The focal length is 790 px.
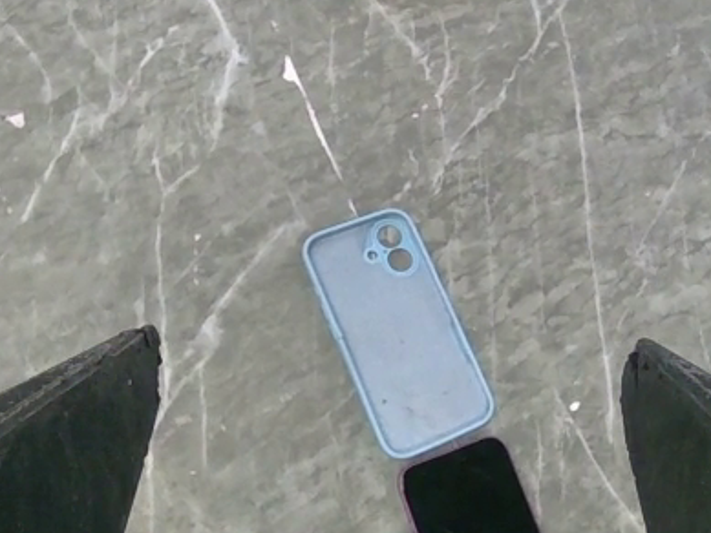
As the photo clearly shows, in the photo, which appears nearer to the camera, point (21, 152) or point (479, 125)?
point (21, 152)

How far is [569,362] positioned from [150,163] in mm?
300

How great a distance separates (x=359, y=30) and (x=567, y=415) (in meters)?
0.307

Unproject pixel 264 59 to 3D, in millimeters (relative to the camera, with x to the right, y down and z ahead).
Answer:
(-62, -144, 552)

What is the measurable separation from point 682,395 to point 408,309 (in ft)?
1.287

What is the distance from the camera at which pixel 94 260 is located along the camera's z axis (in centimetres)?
49.0

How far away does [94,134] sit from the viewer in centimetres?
51.6

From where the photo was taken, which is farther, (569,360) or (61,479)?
(569,360)

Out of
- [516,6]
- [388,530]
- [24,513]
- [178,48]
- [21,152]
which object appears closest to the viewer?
[24,513]

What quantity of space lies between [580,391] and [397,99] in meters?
0.237

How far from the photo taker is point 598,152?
1.860 feet

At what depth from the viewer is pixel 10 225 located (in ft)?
1.607

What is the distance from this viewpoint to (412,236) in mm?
520

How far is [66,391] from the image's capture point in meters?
0.114

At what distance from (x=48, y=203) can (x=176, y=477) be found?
7.26 inches

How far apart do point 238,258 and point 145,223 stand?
0.061 meters

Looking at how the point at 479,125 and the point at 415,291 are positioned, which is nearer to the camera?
the point at 415,291

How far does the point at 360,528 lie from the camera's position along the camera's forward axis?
460 mm

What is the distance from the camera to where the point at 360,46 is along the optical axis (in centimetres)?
56.7

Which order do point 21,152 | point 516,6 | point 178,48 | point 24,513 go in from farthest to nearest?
point 516,6 → point 178,48 → point 21,152 → point 24,513

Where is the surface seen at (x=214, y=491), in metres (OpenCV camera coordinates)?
(-0.078, 0.128, 0.456)

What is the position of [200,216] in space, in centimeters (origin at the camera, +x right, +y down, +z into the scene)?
(-9.7, -3.2, 50.9)

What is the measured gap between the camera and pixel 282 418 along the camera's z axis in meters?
0.474
